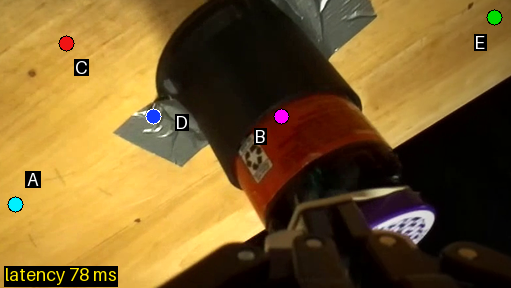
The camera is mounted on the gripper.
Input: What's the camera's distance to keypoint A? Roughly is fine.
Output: About 29cm
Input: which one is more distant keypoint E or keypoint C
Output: Keypoint E
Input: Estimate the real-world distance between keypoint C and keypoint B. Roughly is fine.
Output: About 11cm
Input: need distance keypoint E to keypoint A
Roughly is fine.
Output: About 38cm
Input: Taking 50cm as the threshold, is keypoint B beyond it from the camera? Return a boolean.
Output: False
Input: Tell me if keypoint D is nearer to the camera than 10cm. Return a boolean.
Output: False
